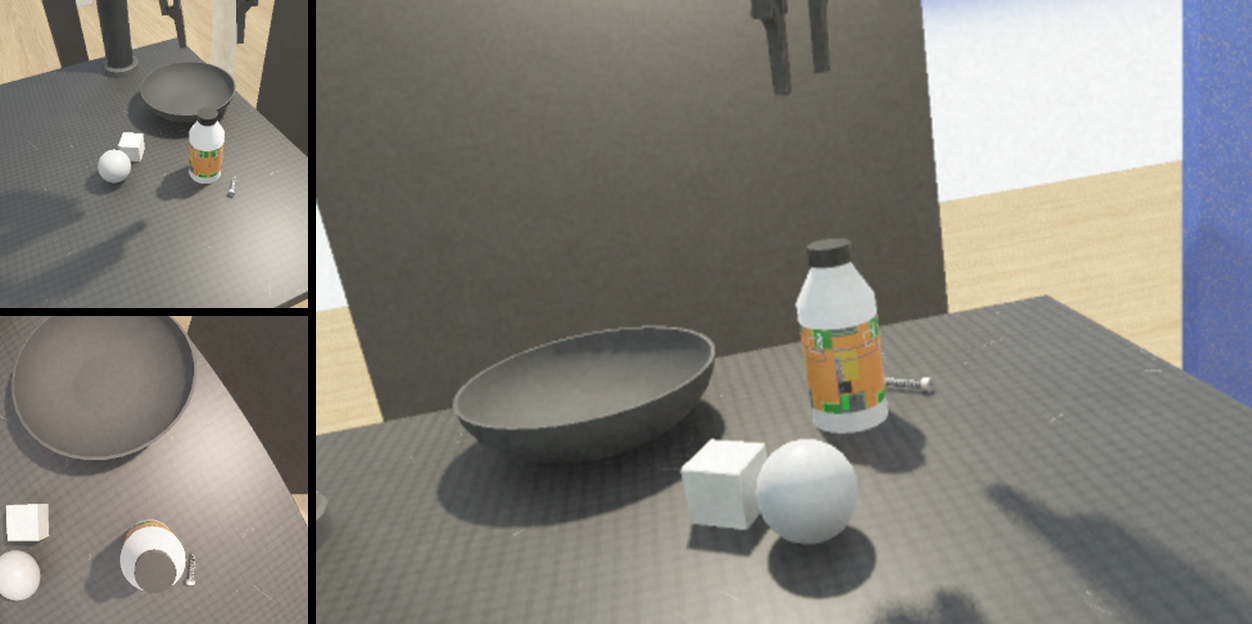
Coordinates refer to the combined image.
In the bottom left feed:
Estimate the distance from the camera to the bowl at (104, 377).
33.2 cm

Depth of the spot at pixel (139, 341) from the viewer?
33.1 cm

In this photo, does the block at (26, 521) lie less than 21 cm from the point the shot was taken from? Yes or no?
no

What is the Euclidean distance between the bowl at (104, 377) and the bottle at (154, 562)?
23.2 cm

Give the depth of the ball at (16, 575) relative to the camera.
26.0 cm

Compute the depth of the bolt at (192, 570) in camera coordinates.
31.2 cm

I'm wondering how far the block at (26, 521) is from the spot at pixel (139, 341).
24.2 cm

